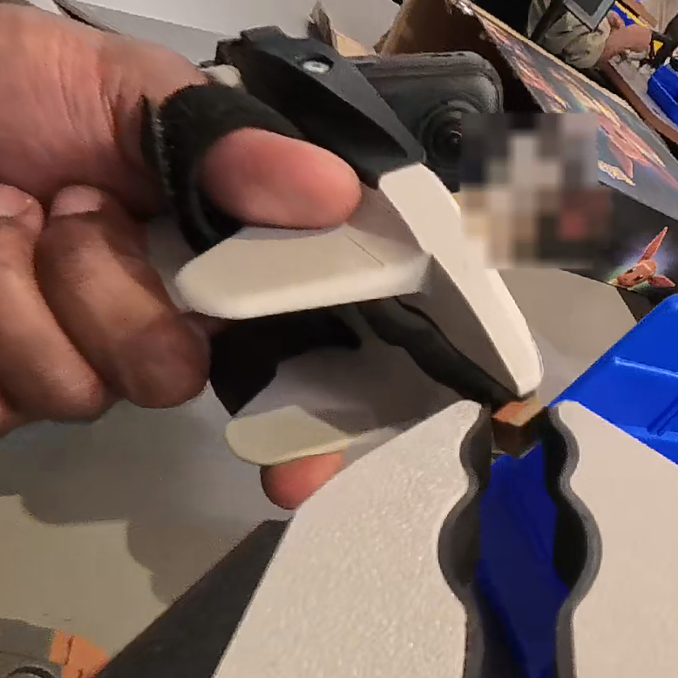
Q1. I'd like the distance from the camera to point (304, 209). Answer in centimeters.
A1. 15.5

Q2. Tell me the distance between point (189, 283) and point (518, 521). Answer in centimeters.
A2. 12.7

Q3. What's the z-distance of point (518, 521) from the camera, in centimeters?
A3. 21.6

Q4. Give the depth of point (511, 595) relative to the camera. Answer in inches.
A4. 8.3

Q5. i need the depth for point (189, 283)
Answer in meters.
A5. 0.149

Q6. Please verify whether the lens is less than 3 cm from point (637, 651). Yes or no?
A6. No

